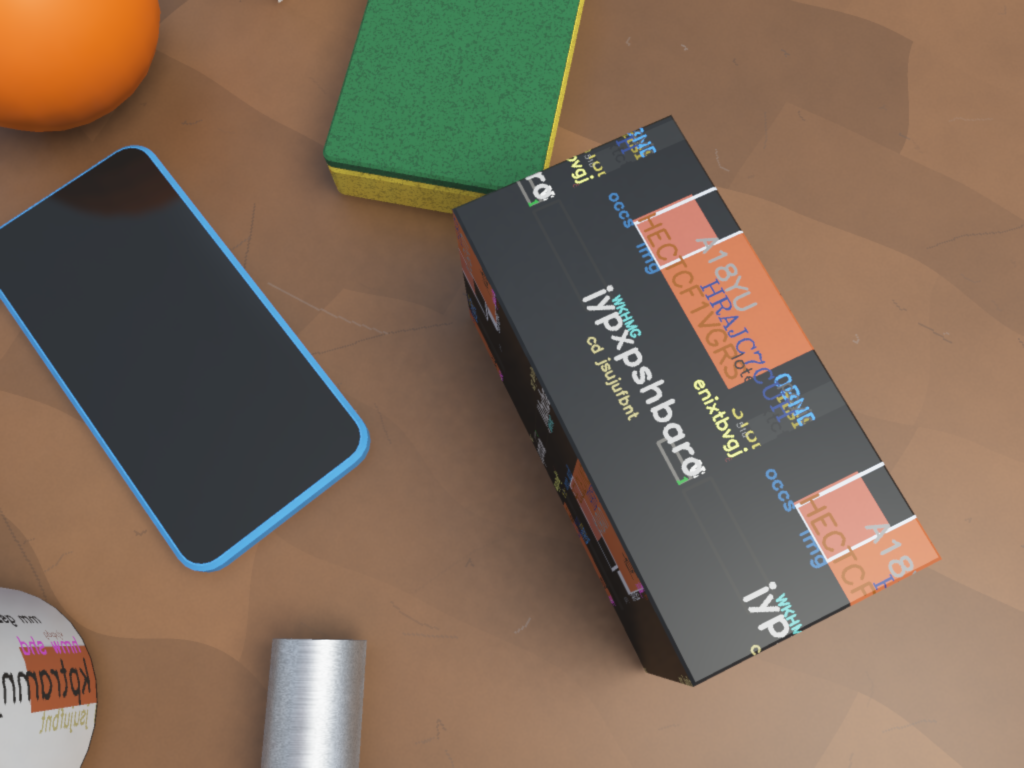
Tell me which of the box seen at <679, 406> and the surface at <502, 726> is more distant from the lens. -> The surface at <502, 726>
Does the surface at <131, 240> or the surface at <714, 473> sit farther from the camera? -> The surface at <131, 240>
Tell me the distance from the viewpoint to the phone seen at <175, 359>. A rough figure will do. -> Around 28 centimeters
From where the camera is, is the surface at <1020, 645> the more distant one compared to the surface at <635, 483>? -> Yes
